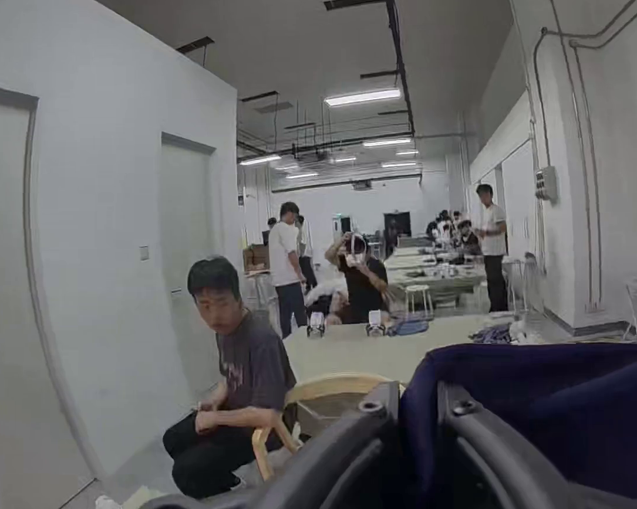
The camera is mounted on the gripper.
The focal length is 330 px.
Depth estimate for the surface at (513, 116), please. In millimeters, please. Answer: 4074 mm.
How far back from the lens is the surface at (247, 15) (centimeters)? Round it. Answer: 484 cm.
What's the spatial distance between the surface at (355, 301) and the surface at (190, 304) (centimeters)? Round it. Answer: 150 cm.
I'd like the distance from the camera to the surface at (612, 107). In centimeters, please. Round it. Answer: 223 cm.
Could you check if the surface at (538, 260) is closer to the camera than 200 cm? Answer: No.
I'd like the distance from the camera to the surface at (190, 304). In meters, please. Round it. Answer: 2.87 m.
